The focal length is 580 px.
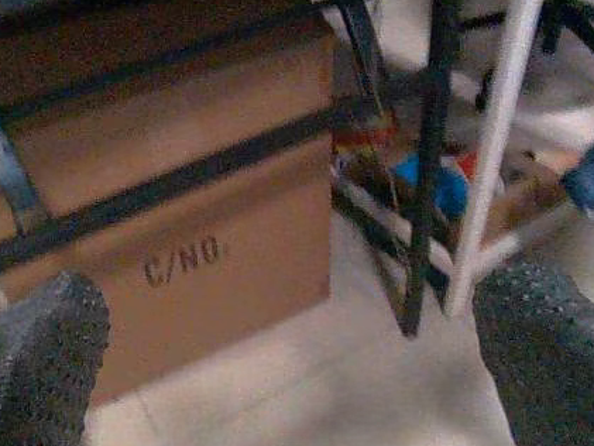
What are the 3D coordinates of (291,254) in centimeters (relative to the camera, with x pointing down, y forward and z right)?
(5.2, 93.3, -1.1)

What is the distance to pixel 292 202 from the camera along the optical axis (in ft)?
2.83

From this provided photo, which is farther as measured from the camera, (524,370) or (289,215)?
(289,215)

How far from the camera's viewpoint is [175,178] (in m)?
0.58

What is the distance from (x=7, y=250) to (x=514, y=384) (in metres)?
0.52

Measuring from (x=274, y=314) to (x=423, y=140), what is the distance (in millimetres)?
397

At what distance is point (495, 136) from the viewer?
2.697ft

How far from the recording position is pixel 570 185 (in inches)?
33.32

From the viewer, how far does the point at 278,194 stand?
835mm

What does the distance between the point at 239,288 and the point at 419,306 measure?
304 mm

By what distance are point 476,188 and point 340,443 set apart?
43.1cm

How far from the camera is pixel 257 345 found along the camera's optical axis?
100.3 centimetres

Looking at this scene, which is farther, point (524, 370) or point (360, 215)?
point (360, 215)

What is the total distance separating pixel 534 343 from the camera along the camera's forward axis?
8.4cm

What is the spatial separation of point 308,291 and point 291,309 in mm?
45

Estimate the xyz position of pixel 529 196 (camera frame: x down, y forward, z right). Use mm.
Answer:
(-46, 1079, 415)

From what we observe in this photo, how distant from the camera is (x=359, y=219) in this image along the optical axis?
1223 mm

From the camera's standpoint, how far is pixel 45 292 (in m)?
0.08

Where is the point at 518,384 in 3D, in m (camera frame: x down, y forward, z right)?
(0.025, 0.090, 0.034)

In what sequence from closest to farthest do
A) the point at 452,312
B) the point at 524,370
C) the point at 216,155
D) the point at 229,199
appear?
the point at 524,370, the point at 216,155, the point at 229,199, the point at 452,312

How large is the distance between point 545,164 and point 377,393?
0.63 m

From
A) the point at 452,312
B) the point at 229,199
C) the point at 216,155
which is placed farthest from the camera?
the point at 452,312

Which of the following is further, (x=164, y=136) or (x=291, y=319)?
(x=291, y=319)
